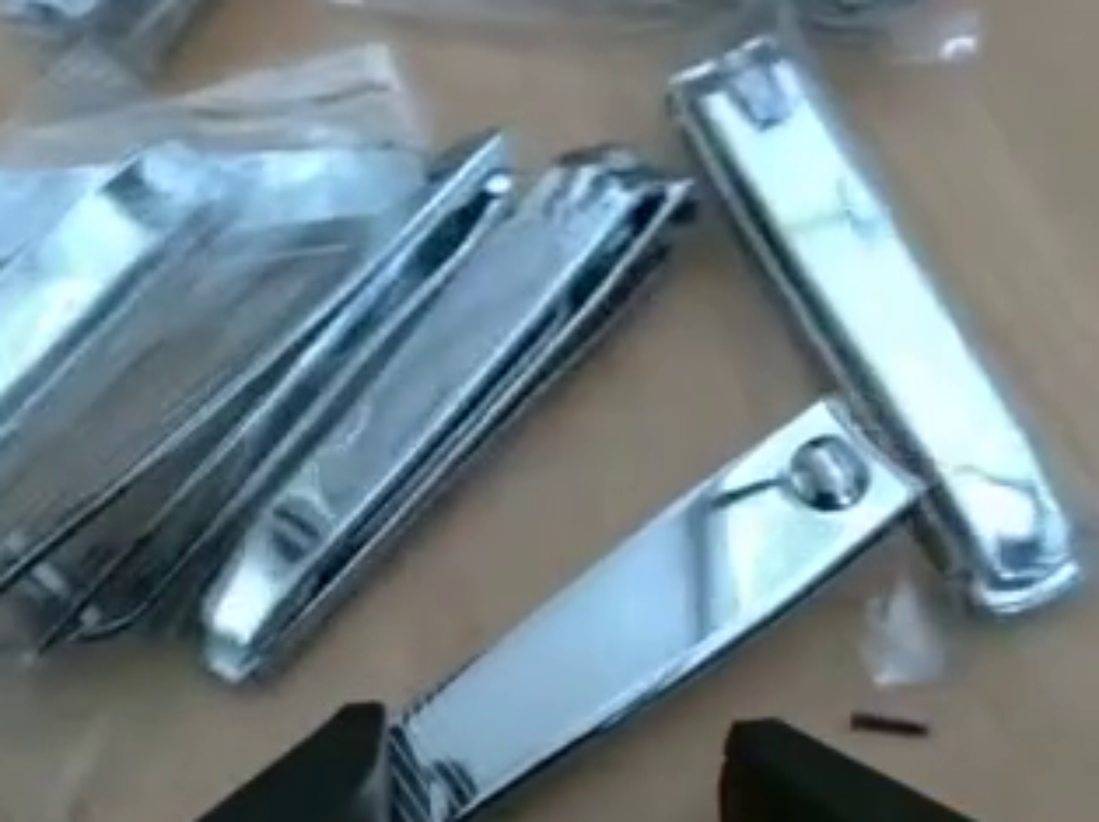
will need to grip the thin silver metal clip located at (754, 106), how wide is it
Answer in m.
0.014 m

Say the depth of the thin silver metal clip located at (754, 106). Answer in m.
0.125 m

